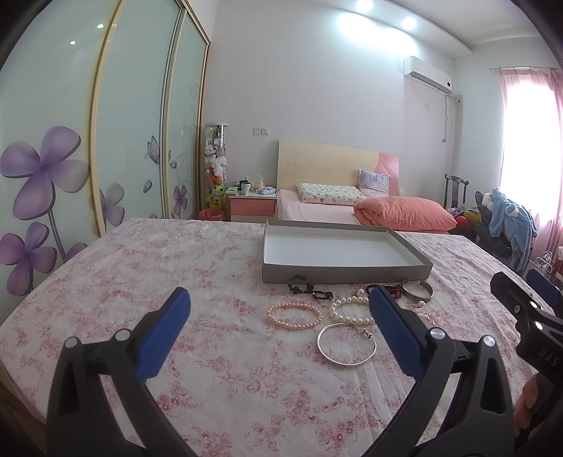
Operator: Give me the range from the camera to the surface at (291, 89). Give it in cm.
Robot: 203cm
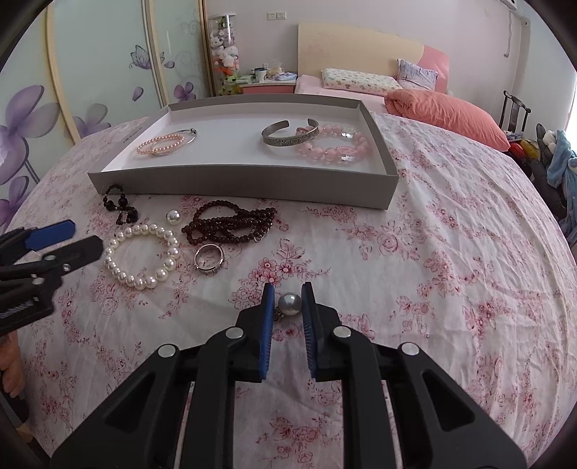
Operator: Give me the range from the camera to the surface at (394, 255). Give it in cm.
Robot: 14cm
